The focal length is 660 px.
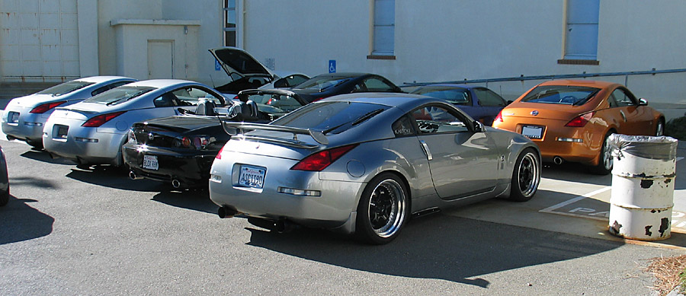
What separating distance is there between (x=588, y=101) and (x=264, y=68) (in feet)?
31.0

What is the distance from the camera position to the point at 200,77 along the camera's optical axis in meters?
25.3

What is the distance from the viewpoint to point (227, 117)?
30.0 feet

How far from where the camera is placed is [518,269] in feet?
18.1

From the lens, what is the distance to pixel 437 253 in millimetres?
5984

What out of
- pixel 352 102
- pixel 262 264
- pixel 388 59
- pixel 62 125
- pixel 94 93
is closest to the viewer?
pixel 262 264

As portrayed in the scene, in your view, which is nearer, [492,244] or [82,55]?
[492,244]

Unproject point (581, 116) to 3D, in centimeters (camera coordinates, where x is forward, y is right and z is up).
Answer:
(977, 352, 47)

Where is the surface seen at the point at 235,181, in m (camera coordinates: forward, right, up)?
(6.13, -0.99, -0.31)

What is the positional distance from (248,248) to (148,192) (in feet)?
10.5

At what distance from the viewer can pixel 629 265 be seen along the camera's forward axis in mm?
5602

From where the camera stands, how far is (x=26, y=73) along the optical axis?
78.1 feet

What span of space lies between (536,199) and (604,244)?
2.11 meters

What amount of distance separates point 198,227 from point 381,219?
1.95m

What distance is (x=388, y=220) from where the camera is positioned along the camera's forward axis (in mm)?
6344

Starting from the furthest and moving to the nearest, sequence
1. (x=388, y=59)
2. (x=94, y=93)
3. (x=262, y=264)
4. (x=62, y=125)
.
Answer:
(x=388, y=59) > (x=94, y=93) > (x=62, y=125) > (x=262, y=264)

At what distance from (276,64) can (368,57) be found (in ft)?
13.1

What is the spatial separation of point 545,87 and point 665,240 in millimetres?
5166

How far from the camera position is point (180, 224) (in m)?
6.99

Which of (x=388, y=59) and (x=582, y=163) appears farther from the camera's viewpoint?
(x=388, y=59)

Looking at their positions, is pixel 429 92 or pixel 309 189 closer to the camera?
pixel 309 189

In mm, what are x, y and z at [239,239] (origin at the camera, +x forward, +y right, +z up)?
(6449, -1004, -889)

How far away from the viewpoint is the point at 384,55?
20641 millimetres
